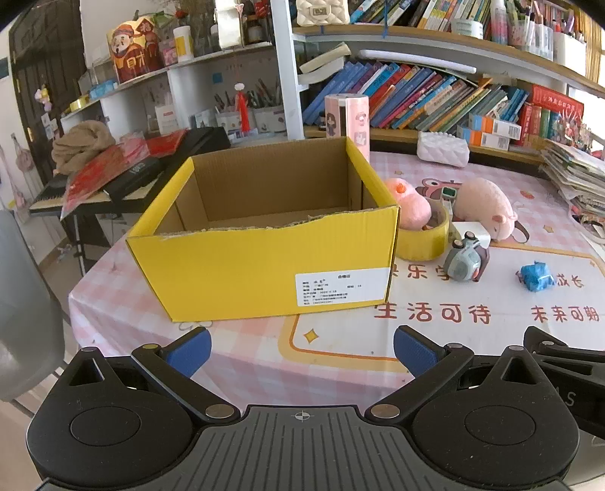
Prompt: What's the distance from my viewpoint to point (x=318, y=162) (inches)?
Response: 15.4

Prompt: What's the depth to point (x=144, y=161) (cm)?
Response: 61.8

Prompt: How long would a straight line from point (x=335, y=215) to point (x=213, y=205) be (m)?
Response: 0.278

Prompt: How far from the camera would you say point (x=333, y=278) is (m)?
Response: 0.256

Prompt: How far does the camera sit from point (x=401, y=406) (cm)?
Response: 6.1

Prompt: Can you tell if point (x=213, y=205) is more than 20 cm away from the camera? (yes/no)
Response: Yes

